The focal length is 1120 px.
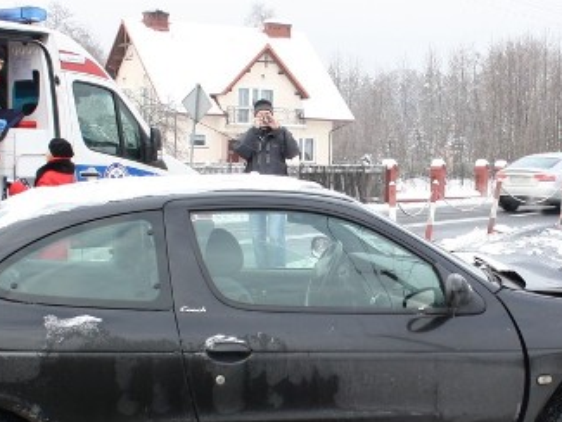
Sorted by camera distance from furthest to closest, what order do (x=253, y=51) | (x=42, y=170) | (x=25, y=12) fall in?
(x=253, y=51), (x=25, y=12), (x=42, y=170)

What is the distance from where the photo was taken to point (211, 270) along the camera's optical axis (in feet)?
15.6

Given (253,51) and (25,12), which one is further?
(253,51)

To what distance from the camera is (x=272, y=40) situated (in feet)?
197

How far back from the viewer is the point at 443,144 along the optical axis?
76.2 metres

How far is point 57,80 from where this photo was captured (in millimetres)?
11709

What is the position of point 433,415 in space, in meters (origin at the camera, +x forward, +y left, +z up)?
(4.82, -0.67, -0.90)

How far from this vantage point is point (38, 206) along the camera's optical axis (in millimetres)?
4934

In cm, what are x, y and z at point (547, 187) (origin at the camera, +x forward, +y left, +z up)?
(2800, -671, 59)

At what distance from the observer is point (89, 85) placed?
1206 cm

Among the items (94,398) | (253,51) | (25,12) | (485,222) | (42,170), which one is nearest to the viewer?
(94,398)

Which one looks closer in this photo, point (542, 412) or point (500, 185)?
point (542, 412)

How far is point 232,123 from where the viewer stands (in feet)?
186

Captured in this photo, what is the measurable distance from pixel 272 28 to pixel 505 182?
34406mm

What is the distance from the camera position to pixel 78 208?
4.82m

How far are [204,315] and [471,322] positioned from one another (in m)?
1.19

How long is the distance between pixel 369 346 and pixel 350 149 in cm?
6847

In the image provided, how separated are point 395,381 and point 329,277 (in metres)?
0.54

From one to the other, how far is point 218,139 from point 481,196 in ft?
76.1

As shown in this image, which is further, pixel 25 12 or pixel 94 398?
pixel 25 12

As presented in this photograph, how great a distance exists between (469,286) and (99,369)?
65.3 inches

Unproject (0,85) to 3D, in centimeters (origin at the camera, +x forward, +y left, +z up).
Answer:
(1209, 292, 129)

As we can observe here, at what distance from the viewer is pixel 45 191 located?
5.29 m
